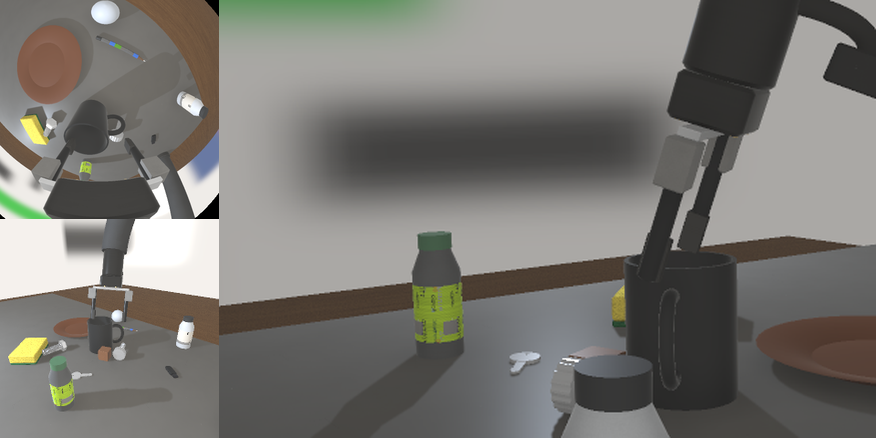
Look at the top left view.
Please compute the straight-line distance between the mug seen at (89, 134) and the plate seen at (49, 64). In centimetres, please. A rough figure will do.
The direct distance between the mug seen at (89, 134) and the plate seen at (49, 64) works out to 20 cm.

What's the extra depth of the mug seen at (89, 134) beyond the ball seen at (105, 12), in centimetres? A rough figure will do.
The depth offset of the mug seen at (89, 134) relative to the ball seen at (105, 12) is 13 cm.

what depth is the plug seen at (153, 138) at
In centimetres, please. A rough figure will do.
The plug seen at (153, 138) appears at a camera distance of 29 cm.

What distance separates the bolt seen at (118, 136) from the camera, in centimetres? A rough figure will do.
The bolt seen at (118, 136) appears at a camera distance of 24 cm.

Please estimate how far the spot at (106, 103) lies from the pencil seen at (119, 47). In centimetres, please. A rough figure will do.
In the real scene, the spot at (106, 103) and the pencil seen at (119, 47) are separated by 13 cm, point to point.

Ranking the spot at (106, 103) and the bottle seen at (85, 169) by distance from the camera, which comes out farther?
Checking the spot at (106, 103) against the bottle seen at (85, 169), the farther from the camera turns out to be the bottle seen at (85, 169).

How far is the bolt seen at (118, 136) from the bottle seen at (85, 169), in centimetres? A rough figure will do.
Measured in 3D, the distance from the bolt seen at (118, 136) to the bottle seen at (85, 169) is 19 cm.

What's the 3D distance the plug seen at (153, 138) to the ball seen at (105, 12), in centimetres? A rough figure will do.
A string stretched from the plug seen at (153, 138) to the ball seen at (105, 12) would measure 37 cm.

